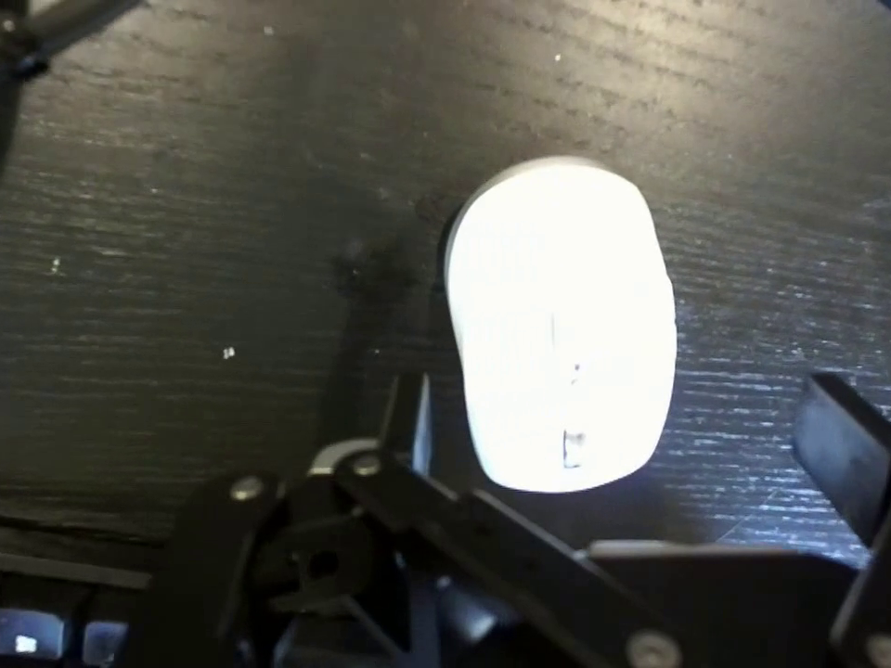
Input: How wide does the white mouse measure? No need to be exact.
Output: About 62 millimetres.
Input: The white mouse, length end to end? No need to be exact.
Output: About 95 millimetres.
